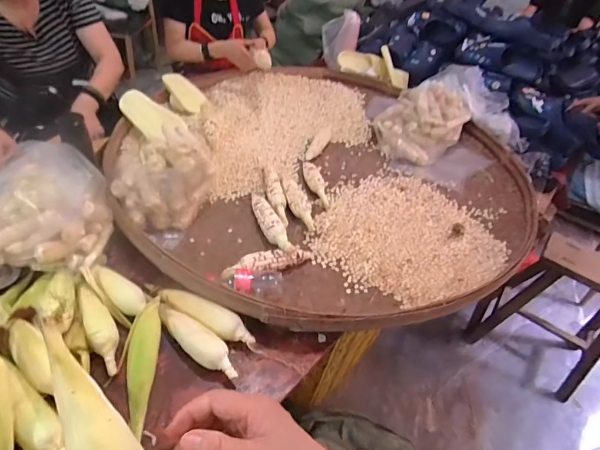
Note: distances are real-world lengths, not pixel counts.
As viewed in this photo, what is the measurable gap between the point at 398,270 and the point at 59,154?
0.816 metres

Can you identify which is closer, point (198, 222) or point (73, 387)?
point (73, 387)

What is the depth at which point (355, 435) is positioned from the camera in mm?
1106

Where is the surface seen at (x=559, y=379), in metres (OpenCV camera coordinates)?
(1.034, 0.617, 1.668)

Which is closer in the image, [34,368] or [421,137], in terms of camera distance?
[34,368]

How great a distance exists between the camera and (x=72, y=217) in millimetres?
775

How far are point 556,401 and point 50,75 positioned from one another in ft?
7.183

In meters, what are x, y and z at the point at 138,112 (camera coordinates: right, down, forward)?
(-0.481, -0.333, 1.147)

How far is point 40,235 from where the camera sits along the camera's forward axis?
30.55 inches

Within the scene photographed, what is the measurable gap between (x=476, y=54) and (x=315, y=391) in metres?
1.525

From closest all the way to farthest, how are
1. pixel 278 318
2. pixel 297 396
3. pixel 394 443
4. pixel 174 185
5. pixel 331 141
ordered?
pixel 278 318, pixel 174 185, pixel 394 443, pixel 297 396, pixel 331 141

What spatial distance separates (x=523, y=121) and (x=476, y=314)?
0.796m

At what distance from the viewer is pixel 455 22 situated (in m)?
2.097

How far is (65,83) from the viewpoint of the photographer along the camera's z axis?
1286 mm

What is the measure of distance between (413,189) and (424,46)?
1008 millimetres

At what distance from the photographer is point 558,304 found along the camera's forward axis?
1990 mm

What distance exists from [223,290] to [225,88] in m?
1.012

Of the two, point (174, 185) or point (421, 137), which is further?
point (421, 137)

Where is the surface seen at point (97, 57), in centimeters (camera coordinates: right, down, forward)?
(-69.7, -57.5, 131.6)

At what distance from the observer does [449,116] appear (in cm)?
141.0

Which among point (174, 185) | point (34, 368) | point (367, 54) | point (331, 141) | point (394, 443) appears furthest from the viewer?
point (367, 54)

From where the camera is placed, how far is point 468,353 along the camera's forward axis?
173.2 cm

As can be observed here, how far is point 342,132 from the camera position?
1470mm
